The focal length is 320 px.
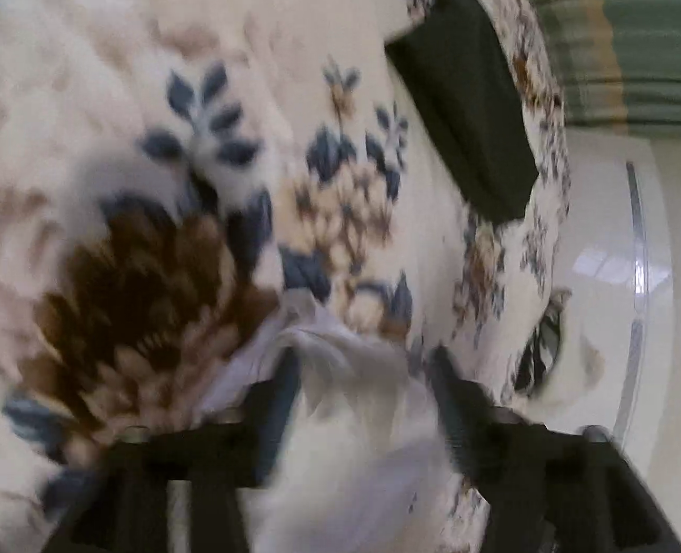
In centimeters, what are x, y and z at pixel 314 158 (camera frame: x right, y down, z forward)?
(-1.7, -7.1, 18.5)

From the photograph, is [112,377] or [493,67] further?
[493,67]

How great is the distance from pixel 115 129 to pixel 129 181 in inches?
1.00

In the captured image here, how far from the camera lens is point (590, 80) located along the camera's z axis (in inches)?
37.59

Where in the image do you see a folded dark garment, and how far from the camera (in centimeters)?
[466, 101], 25.7 centimeters

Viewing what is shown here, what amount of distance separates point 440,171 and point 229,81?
0.735ft

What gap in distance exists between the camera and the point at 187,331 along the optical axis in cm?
14.0

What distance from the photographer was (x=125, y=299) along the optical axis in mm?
116

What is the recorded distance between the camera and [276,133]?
0.164 metres

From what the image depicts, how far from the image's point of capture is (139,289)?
0.121 metres

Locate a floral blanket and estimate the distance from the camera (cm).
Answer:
(150, 69), 10.8 cm

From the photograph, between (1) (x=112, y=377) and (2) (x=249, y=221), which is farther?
(2) (x=249, y=221)

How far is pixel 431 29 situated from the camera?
0.738ft

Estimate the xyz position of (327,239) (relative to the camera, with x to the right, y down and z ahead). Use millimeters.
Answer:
(-8, -23, 199)

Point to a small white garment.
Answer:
[350,463]

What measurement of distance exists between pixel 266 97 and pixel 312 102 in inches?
1.35

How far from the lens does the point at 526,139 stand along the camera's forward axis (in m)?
0.367

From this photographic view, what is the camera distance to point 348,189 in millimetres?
209

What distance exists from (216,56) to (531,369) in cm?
76.6

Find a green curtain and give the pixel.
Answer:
(676, 42)
